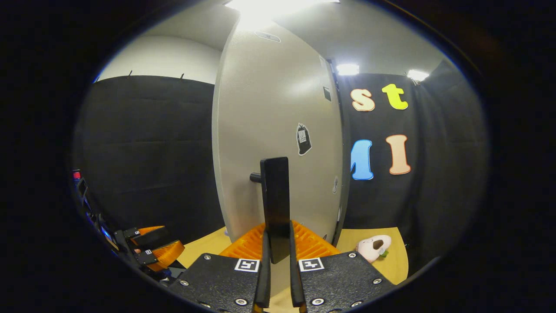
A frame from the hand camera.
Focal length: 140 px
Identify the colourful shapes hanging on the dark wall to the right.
They are large decorative letter shapes in colours such as yellow, blue and peach.

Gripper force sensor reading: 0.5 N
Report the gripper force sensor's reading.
0.5 N

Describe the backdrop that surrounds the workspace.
Black curtains or fabric

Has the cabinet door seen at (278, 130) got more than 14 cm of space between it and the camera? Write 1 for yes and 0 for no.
1

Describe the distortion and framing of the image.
The image has strong fisheye distortion, with black borders around a rounded view.

